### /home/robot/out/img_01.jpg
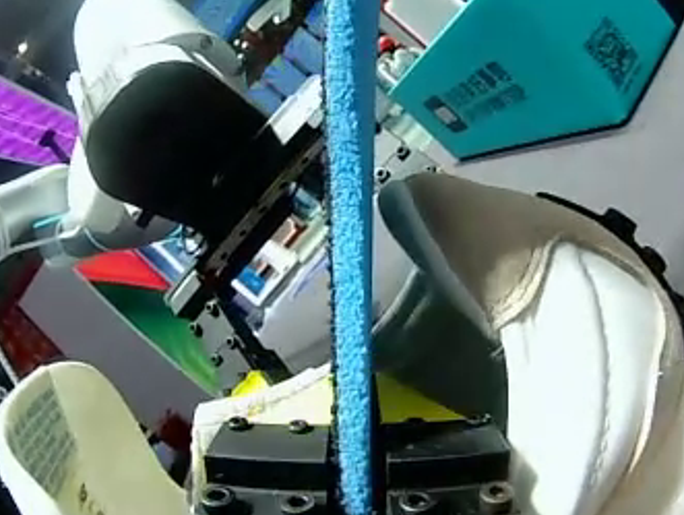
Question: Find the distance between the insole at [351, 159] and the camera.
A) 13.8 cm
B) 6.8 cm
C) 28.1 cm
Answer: B) 6.8 cm

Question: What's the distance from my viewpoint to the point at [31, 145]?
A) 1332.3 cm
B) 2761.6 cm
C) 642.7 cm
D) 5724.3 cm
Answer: C) 642.7 cm

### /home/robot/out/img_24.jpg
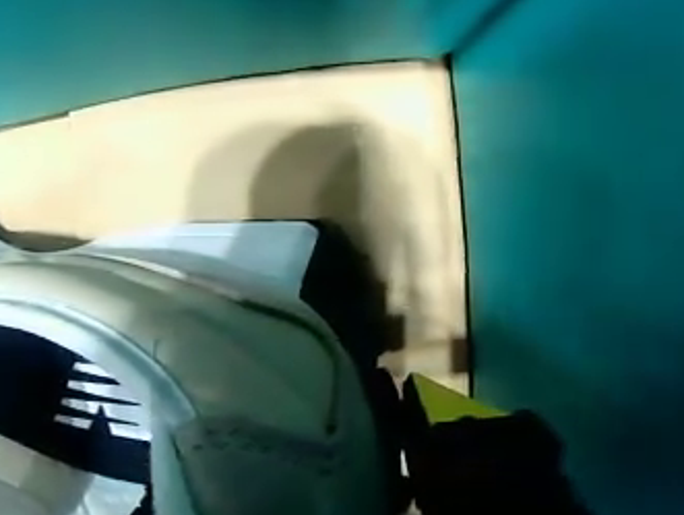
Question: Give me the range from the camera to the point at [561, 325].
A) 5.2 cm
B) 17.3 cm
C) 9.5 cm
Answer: C) 9.5 cm

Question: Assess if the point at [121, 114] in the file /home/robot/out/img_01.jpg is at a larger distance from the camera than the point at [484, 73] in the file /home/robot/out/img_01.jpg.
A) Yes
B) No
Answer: B) No

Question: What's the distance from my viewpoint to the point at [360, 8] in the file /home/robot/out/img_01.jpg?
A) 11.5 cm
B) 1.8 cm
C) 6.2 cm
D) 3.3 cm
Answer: C) 6.2 cm

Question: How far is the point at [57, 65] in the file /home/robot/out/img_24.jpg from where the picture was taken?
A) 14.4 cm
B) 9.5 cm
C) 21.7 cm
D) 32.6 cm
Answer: B) 9.5 cm

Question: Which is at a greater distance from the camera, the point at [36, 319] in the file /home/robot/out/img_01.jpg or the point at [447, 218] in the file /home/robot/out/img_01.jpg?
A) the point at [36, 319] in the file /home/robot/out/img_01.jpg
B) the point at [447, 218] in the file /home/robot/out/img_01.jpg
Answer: A) the point at [36, 319] in the file /home/robot/out/img_01.jpg

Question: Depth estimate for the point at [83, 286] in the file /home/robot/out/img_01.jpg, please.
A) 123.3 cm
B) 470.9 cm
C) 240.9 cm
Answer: B) 470.9 cm

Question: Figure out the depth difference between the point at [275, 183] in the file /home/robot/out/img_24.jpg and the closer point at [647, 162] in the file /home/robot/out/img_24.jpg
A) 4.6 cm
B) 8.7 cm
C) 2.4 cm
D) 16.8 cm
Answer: B) 8.7 cm

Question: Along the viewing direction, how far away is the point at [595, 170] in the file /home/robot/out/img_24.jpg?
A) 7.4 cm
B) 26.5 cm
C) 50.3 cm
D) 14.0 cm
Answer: A) 7.4 cm

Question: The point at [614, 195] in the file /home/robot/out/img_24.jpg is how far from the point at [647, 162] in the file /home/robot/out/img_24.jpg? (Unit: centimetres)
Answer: 1.1 cm.

